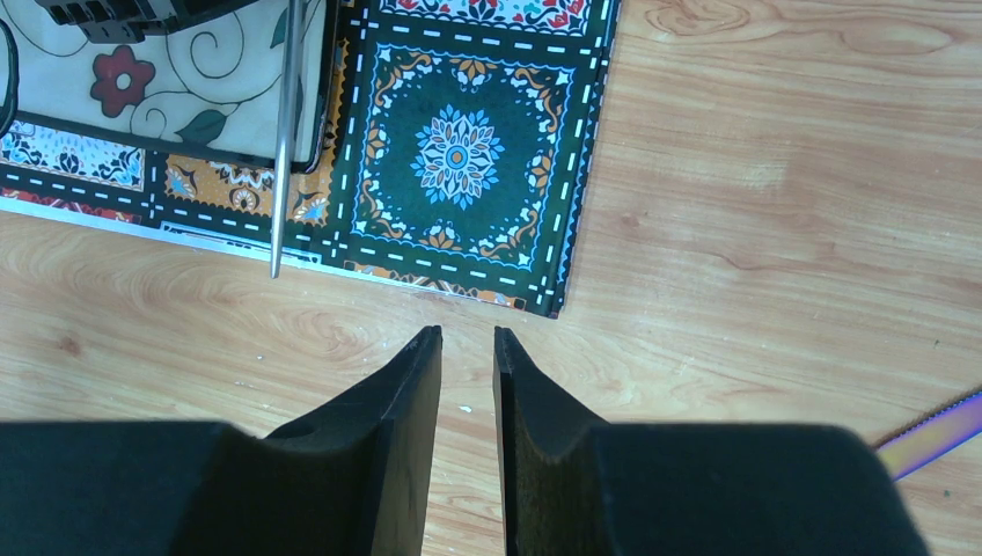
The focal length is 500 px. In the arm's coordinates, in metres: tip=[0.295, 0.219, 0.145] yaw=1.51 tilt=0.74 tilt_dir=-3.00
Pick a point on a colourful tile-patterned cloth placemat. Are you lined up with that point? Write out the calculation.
Colourful tile-patterned cloth placemat: pixel (434, 205)
Where the gripper would land if it went straight down: (516, 280)
Error right in the picture ~ -0.044 m
Error up in the picture ~ 0.039 m
Picture right, in the arm's axes = (cos(yaw), sin(yaw)) = (cos(1.51), sin(1.51)) = (0.061, 0.998)
Picture up, in the arm's axes = (-sin(yaw), cos(yaw)) = (-0.998, 0.061)
Move = error right * picture right + error up * picture up = -0.044 * (0.061, 0.998) + 0.039 * (-0.998, 0.061) = (-0.042, -0.042) m
Target = tip + move = (0.295, 0.219) + (-0.042, -0.042) = (0.253, 0.177) m
Distance to move = sqrt((-0.042)**2 + (-0.042)**2) = 0.059 m
Lined up (within 0.02 m)? 0.059 >= 0.02, so no
